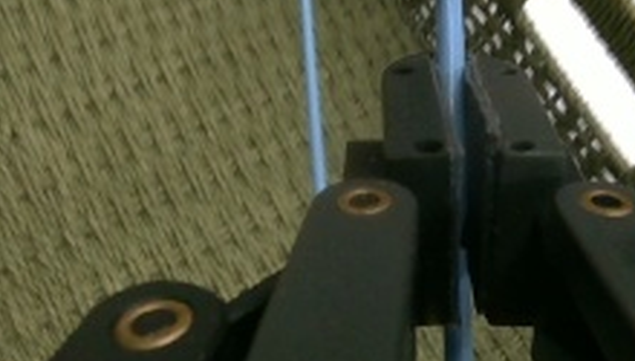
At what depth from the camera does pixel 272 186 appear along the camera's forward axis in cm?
26.5

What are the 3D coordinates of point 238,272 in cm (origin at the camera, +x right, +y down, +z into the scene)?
(-2.9, 3.5, 24.8)

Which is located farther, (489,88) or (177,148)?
(177,148)

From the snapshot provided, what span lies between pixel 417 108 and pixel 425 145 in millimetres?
11

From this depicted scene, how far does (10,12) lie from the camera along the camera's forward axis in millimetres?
273

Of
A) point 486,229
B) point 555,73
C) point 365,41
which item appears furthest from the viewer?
point 365,41

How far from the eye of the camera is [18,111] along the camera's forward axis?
0.26 m

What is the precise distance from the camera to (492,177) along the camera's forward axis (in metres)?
0.09

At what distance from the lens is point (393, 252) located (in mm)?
70

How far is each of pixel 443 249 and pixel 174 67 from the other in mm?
213

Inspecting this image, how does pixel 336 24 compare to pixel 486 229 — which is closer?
pixel 486 229

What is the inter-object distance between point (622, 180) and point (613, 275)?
19.0 cm

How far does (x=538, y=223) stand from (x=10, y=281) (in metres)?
0.20

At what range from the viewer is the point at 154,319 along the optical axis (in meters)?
0.07

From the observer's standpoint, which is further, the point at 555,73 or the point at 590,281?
the point at 555,73

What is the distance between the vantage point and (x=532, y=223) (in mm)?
85

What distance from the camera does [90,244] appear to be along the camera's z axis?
0.24m

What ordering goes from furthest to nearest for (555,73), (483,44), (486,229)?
(483,44)
(555,73)
(486,229)

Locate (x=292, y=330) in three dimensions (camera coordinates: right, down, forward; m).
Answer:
(-0.002, 0.014, 0.060)

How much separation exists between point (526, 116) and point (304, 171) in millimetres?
183

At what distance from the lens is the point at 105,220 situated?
0.810 feet

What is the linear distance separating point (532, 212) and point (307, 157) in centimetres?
19.3

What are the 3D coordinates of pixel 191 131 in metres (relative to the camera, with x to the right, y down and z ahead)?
(-0.050, -0.020, 0.268)
